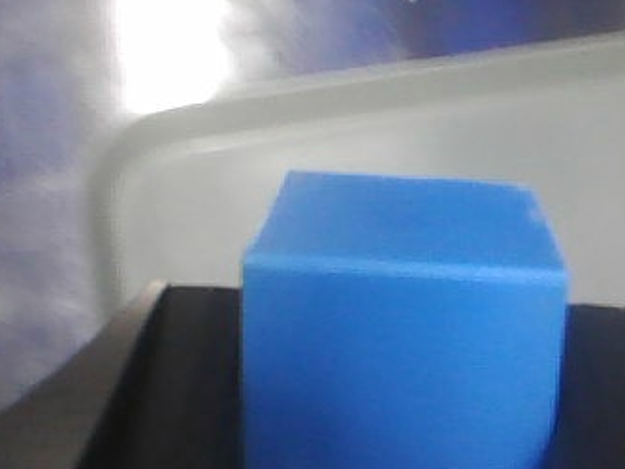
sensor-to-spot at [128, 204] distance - 11.5 inches.
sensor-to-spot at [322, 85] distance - 11.6 inches.
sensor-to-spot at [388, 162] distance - 11.9 inches.
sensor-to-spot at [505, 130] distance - 12.2 inches.
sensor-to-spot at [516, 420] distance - 3.8 inches.
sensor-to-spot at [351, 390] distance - 3.8 inches.
